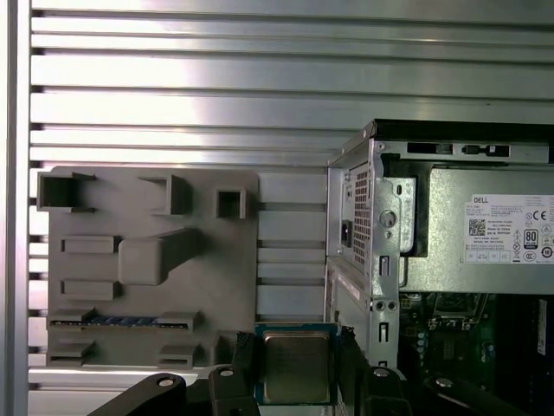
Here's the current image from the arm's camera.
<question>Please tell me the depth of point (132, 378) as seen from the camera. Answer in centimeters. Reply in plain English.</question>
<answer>Seen from the camera, point (132, 378) lies at a depth of 36.0cm.</answer>
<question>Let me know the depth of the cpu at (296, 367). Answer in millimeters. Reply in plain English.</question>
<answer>The cpu at (296, 367) lies at roughly 148mm from the camera.</answer>
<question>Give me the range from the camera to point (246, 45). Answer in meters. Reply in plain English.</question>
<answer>Point (246, 45) sits 0.363m from the camera.</answer>
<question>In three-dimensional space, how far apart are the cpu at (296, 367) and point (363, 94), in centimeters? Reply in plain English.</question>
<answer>The direct distance between the cpu at (296, 367) and point (363, 94) works out to 30.1cm.</answer>
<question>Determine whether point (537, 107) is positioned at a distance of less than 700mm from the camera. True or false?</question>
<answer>true</answer>
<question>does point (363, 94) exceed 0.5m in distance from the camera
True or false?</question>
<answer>false</answer>
